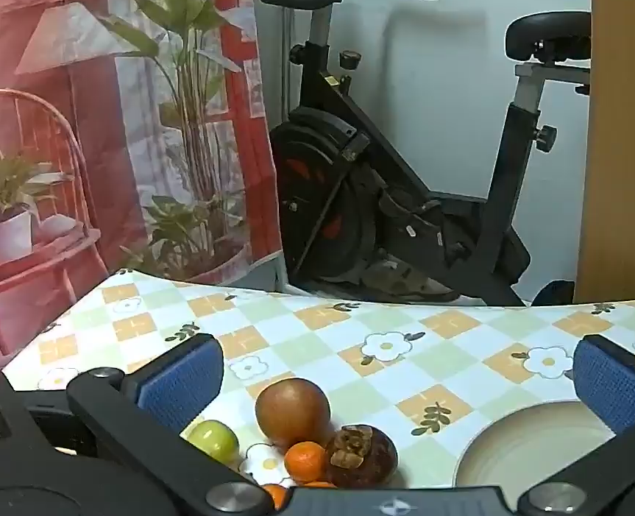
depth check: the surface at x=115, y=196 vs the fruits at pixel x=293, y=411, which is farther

The surface at x=115, y=196.

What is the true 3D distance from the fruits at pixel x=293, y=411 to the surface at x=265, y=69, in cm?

Approximately 122.4 centimetres.

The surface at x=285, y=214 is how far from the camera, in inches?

Approximately 59.4 inches.

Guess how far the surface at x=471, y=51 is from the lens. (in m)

Approximately 1.269 metres.

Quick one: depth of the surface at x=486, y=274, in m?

Approximately 1.185 metres.

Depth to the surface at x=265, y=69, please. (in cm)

Approximately 147.4 centimetres.

